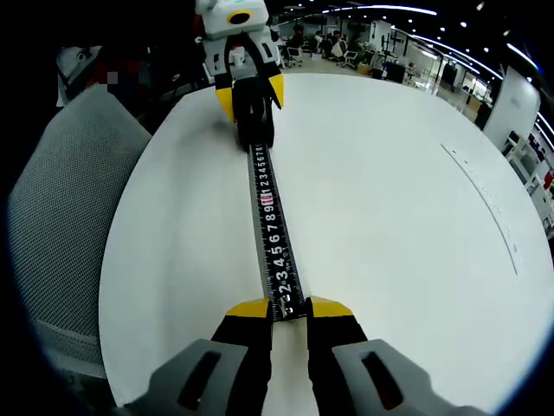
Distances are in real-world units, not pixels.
How far do you reckon the spot at pixel <133, 141> is from the spot at pixel <383, 291>?
=> Approx. 45.1 cm
What distance separates the spot at pixel <169, 280> from the camera?
=> Approx. 13.3 cm
Distance of the spot at pixel <383, 291> from the lens?
=> Approx. 12.5 cm
the depth at the spot at pixel <133, 141>?
=> Approx. 25.2 cm
How far back from the lens is the spot at pixel <204, 106>?
=> Approx. 34.4 cm
